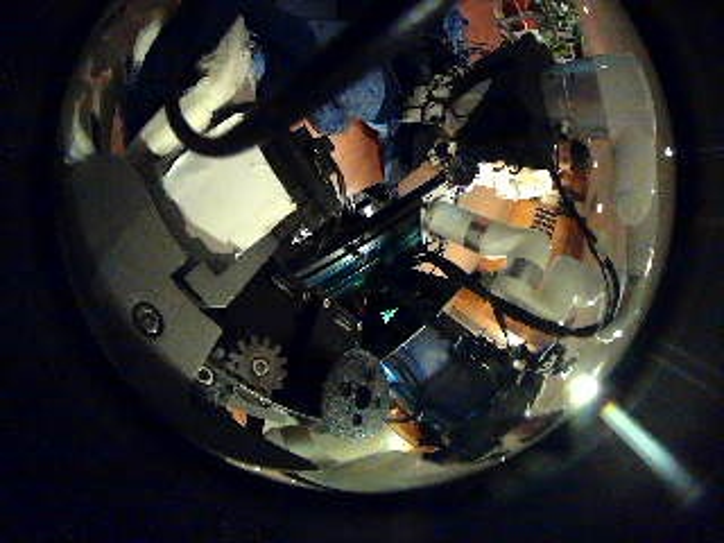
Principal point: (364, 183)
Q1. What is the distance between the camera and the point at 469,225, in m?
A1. 0.356 metres.

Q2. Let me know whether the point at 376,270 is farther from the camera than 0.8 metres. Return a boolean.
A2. False

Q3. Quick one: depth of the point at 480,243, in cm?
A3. 32.1 centimetres.

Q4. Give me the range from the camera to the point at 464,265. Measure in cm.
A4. 304.0 centimetres.

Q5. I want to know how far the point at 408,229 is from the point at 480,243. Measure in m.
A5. 0.179 metres.

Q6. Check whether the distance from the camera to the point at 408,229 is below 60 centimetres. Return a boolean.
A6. True

